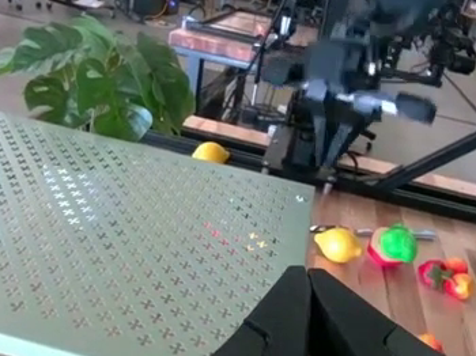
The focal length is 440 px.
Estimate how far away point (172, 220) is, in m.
0.30
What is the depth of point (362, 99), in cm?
43.3
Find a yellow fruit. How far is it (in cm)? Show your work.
Position in the image: (337, 242)
Edge pixels: (322, 252), (355, 238)
Apparent size = sqrt((355 - 322)^2 + (252 - 238)^2) = 36 px
Real size: about 4.4 cm
Depth = focal length * real size / apparent size = 440 * 4.4 / 36 = 53.8 cm
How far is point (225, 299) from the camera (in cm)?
24.3
